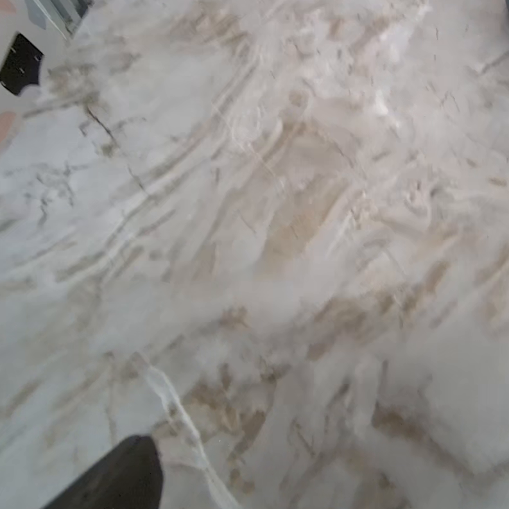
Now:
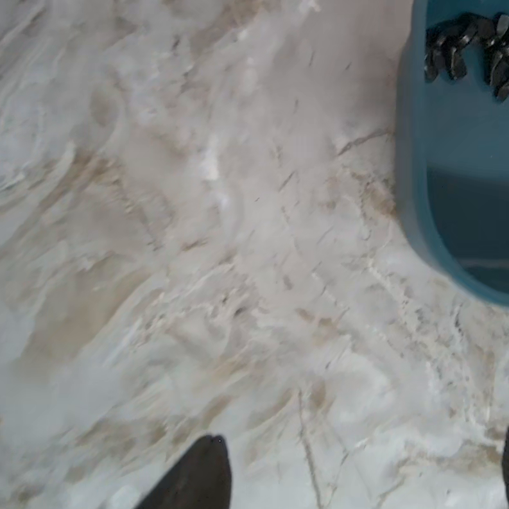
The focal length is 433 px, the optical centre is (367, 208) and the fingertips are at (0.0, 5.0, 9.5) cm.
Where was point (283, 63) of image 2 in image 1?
[416, 41]
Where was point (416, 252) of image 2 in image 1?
out of view
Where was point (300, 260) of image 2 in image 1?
[476, 145]
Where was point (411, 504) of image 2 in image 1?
out of view
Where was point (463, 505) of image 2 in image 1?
out of view
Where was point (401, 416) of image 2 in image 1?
out of view
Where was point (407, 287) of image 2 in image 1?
out of view
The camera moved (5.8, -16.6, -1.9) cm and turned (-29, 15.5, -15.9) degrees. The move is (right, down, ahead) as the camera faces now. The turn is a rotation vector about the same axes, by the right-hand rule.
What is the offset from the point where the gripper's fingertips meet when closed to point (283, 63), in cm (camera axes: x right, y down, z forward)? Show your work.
Match in image 1: (416, 41)
Lens distortion: small
With the camera's turn undone = (416, 41) rotated by (29, -15.5, 15.9) degrees = (395, -287)
Shift in y = -287 - 63 = -350 px
Pixels from centre = -287 - 208 = -495 px
Depth = (focal length × move down - pixels from centre × move ahead) / shift = (433 × (-16.6) - (-495) × (-1.9)) / (-350) = (-7187.8 - 940.5) / (-350) = -8128.3 / (-350) = 23.2 cm
Right of the camera ≈ -4.5 cm
Down from the camera ≈ -7.3 cm
Offset = (right, down, depth) - fingertips = (-4.5, -7.3, 23.2) - (0.0, 5.0, 9.5) = (-4.5, -12.3, 13.7) cm
Would closing now pinch that exact spot? no
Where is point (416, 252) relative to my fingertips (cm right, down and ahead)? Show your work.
Match in image 1: out of view, so can't triangulate
Depth ≈ 24.2 cm
Right of the camera ≈ 2.7 cm
Down from the camera ≈ 2.3 cm
Offset = (right, down, depth) - fingertips = (2.7, 2.3, 24.2) - (0.0, 5.0, 9.5) = (2.7, -2.7, 14.7) cm
Would closing now pinch that exact spot? no
